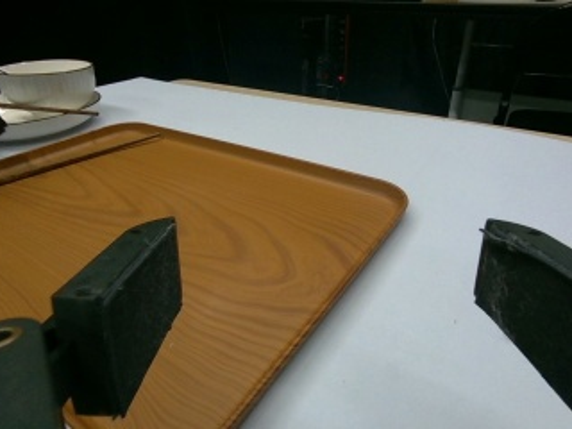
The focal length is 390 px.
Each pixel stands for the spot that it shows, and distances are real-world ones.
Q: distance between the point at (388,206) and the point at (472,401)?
16.8 centimeters.

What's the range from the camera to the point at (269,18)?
171.8 centimeters.

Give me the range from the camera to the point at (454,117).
170.7 centimeters.

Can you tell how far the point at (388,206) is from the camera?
31.5 centimeters.

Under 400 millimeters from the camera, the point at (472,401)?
Yes.

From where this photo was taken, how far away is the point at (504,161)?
39.9 centimeters.

